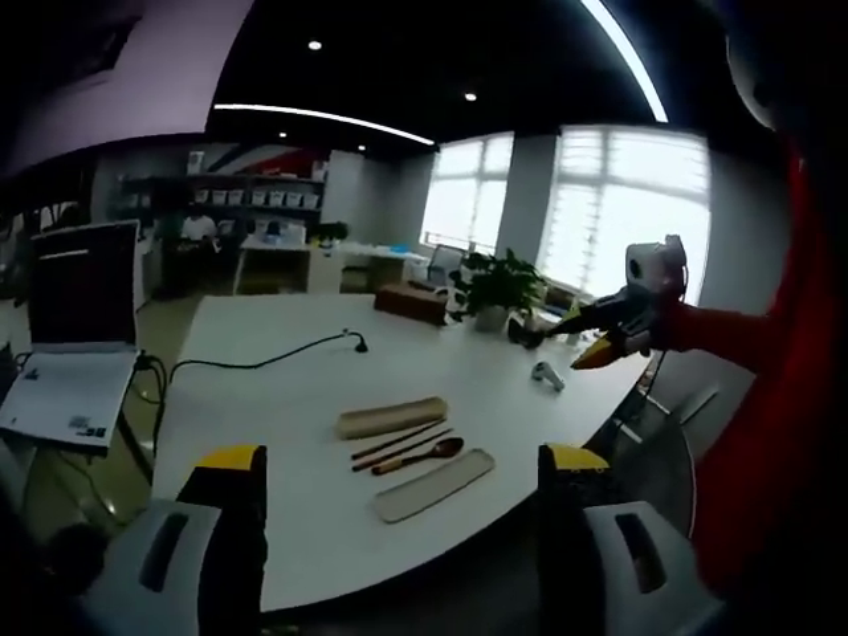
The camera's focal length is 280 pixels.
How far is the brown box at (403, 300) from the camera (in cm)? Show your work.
Real size ≈ 30.8 cm
Edge pixels: (376, 293), (444, 311)
Size in the image = √((444 - 376)² + (311 - 293)²) = 70 px
Distance = focal length · real size / size in the image = 280 · 30.8 / 70 = 123.2 cm
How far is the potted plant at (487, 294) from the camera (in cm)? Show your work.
Real size ≈ 36.7 cm
Edge pixels: (466, 316), (522, 259)
Size in the image = √((522 - 466)² + (316 - 259)²) = 80 px
Distance = focal length · real size / size in the image = 280 · 36.7 / 80 = 128.4 cm
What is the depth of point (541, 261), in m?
2.918
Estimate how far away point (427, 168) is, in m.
4.598
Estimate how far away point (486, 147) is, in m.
3.543
